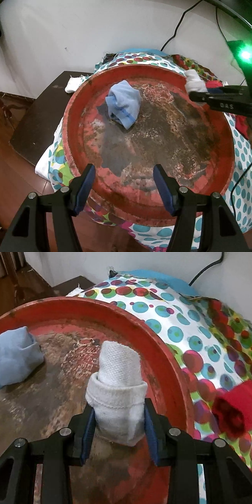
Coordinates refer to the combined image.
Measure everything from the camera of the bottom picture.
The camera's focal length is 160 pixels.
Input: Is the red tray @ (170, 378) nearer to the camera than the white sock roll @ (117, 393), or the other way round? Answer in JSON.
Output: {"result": "white sock roll"}
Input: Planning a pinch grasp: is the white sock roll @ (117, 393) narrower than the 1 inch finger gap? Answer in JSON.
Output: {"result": false}
